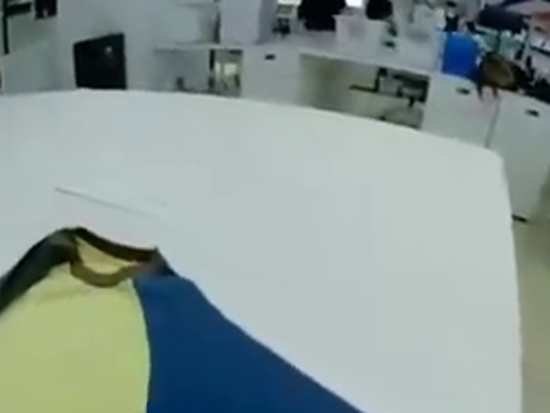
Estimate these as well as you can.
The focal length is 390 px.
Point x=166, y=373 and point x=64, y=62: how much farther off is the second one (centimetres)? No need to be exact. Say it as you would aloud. Two hundred sixty-seven centimetres
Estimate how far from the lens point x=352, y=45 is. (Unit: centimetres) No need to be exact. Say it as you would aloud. Two hundred twenty centimetres
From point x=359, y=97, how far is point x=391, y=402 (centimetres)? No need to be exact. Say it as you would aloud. Four hundred twenty-one centimetres
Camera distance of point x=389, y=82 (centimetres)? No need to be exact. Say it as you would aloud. Four hundred forty-six centimetres
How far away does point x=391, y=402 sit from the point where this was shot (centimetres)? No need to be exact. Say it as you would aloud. Twenty-eight centimetres
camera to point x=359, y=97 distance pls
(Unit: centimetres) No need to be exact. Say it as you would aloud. Four hundred seventeen centimetres
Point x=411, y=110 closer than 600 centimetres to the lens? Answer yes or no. Yes
